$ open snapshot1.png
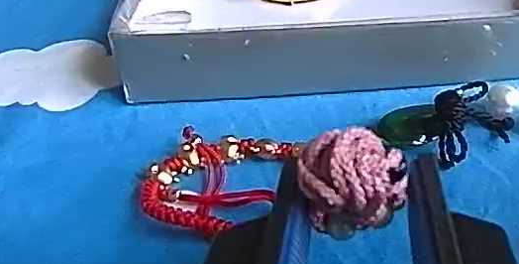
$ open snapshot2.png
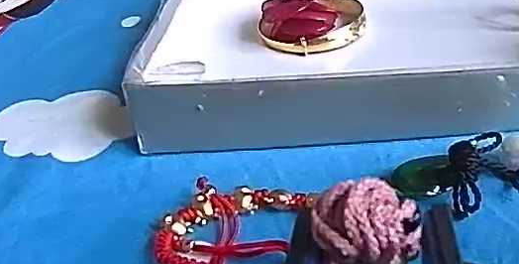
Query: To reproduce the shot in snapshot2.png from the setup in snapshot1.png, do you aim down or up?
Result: up
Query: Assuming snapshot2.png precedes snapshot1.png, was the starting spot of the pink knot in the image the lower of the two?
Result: yes
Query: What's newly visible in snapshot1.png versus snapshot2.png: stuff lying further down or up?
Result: down
